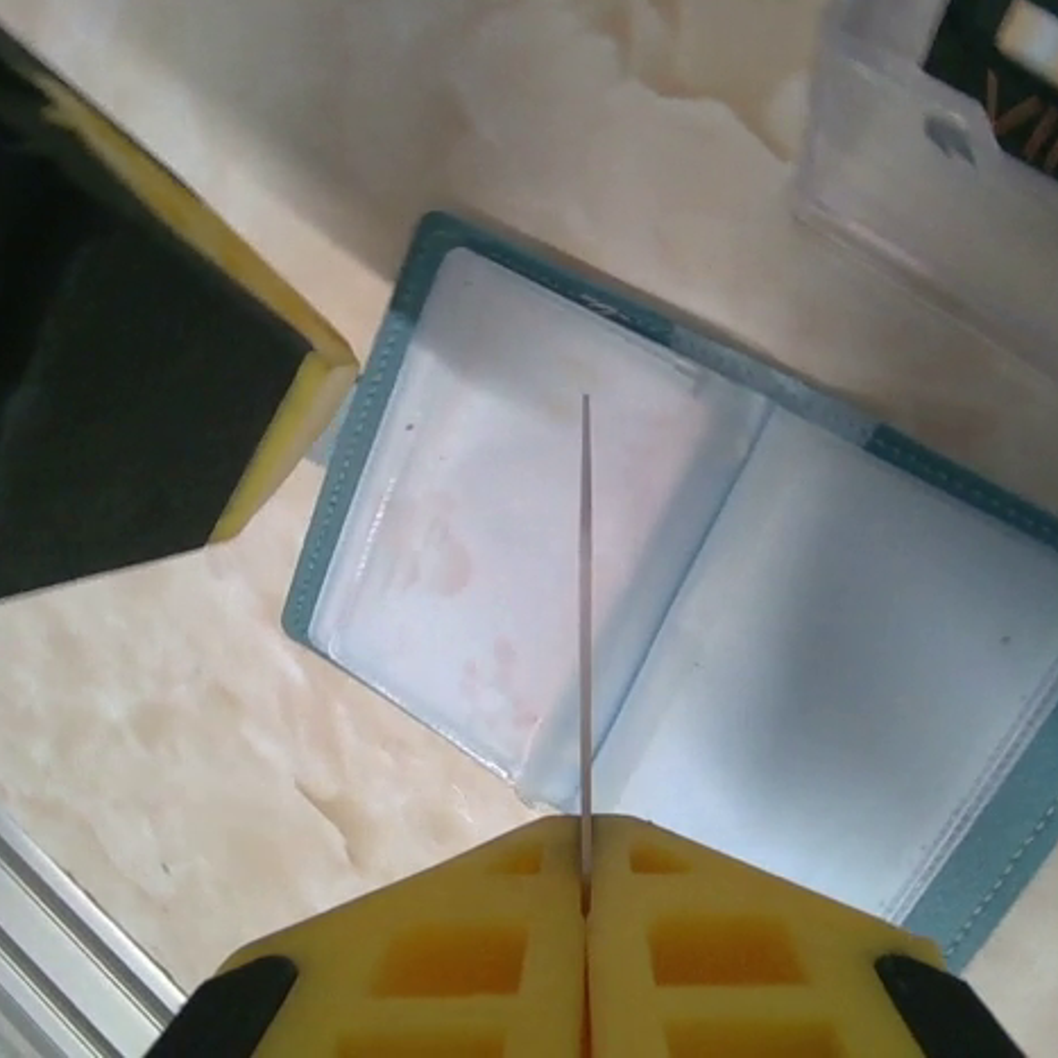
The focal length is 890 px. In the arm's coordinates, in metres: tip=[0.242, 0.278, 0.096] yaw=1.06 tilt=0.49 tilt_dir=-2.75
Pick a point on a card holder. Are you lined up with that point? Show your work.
Card holder: pixel (873, 673)
Going straight down, the gripper lands at: (743, 663)
Offset right in the image ~ 0.021 m
Offset up in the image ~ 0.001 m
Image right, in the arm's axes = (cos(yaw), sin(yaw)) = (cos(1.06), sin(1.06)) = (0.489, 0.872)
Image up, in the arm's axes = (-sin(yaw), cos(yaw)) = (-0.872, 0.489)
Move = offset right * image right + offset up * image up = 0.021 * (0.489, 0.872) + 0.001 * (-0.872, 0.489) = (0.009, 0.019) m
Target = tip + move = (0.242, 0.278) + (0.009, 0.019) = (0.251, 0.297) m
Distance to move = sqrt(0.009**2 + 0.019**2) = 0.021 m
Lined up (within 0.02 m)? 0.021 >= 0.02, so no
